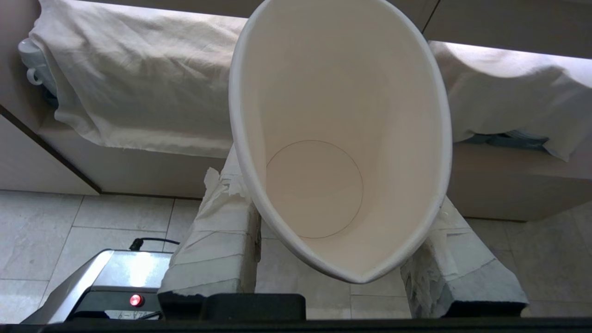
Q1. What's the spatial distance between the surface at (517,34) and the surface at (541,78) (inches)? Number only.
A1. 13.1

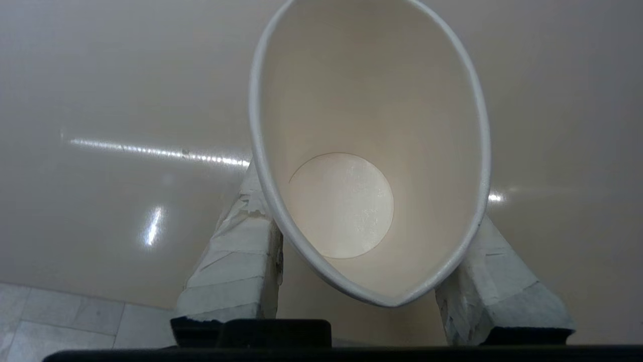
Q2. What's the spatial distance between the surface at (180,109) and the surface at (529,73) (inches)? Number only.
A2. 11.5

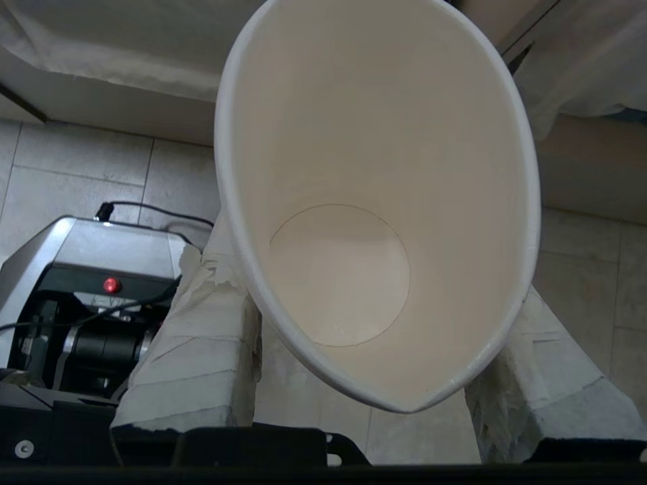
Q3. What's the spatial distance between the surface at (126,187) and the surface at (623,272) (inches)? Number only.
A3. 55.6

